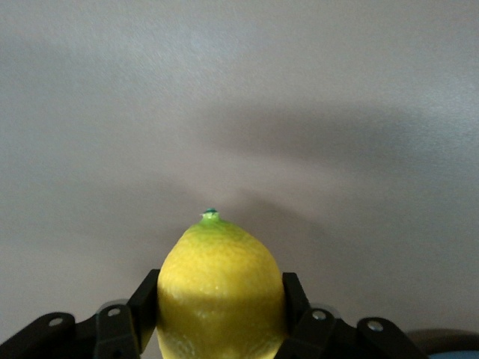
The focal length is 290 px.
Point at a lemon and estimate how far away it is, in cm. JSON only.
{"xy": [221, 292], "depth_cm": 12.1}
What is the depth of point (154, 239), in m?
0.214
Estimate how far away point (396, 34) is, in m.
0.167
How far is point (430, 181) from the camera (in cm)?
18.9
